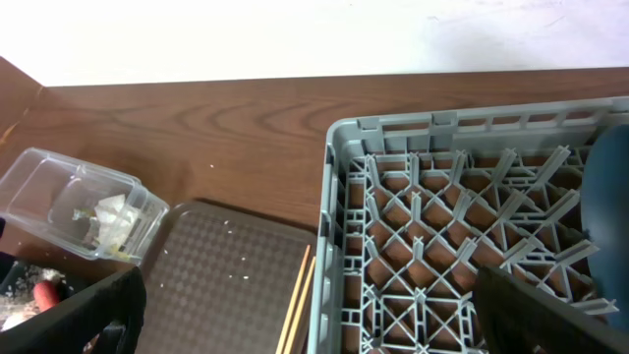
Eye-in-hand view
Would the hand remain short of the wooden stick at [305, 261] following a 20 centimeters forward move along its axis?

yes

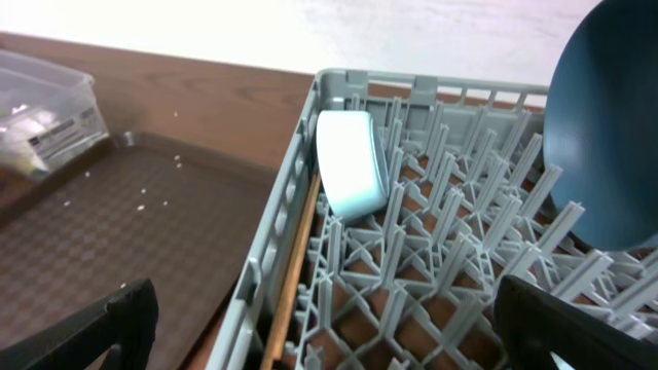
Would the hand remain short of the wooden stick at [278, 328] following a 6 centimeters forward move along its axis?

yes

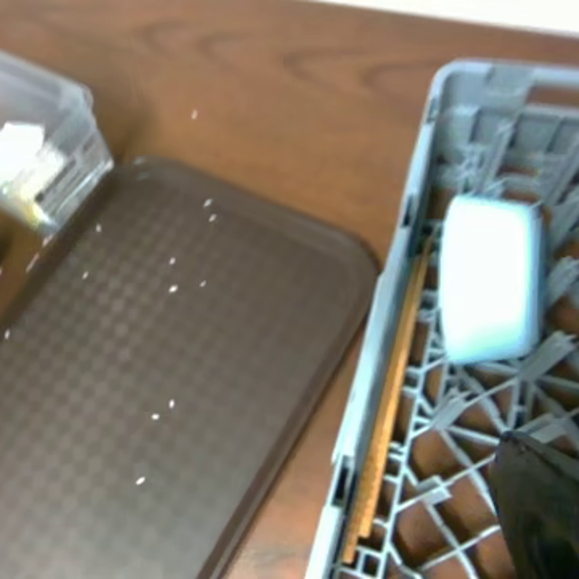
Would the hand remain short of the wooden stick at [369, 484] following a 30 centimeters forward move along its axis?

no

